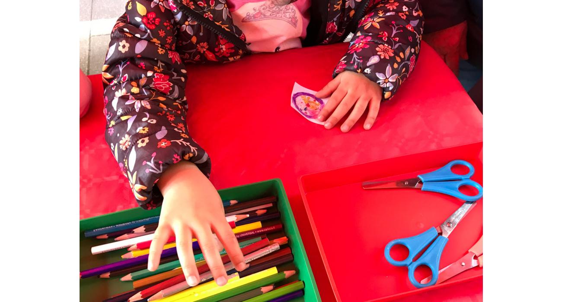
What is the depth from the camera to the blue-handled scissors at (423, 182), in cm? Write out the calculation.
Edges: (362, 183), (481, 197)
Real size across the line of sight: about 15.9 cm
Size in the image = sqrt((481 - 362)^2 + (197 - 183)^2) = 120 px
Focal length: about 400 px
Distance from the camera = focal length * real size / size in the image = 400 * 15.9 / 120 = 53.0 cm
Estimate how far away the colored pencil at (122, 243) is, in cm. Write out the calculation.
Edges: (91, 251), (153, 237)
Real size across the line of sight: about 7.4 cm
Size in the image = sqrt((153 - 91)^2 + (251 - 237)^2) = 64 px
Distance from the camera = focal length * real size / size in the image = 400 * 7.4 / 64 = 46.2 cm
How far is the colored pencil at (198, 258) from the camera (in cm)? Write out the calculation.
Edges: (120, 280), (261, 238)
Real size across the line of sight: about 16.4 cm
Size in the image = sqrt((261 - 120)^2 + (280 - 238)^2) = 147 px
Distance from the camera = focal length * real size / size in the image = 400 * 16.4 / 147 = 44.6 cm
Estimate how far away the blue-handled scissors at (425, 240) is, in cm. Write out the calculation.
Edges: (384, 252), (476, 203)
Real size across the line of sight: about 12.3 cm
Size in the image = sqrt((476 - 384)^2 + (252 - 203)^2) = 104 px
Distance from the camera = focal length * real size / size in the image = 400 * 12.3 / 104 = 47.3 cm
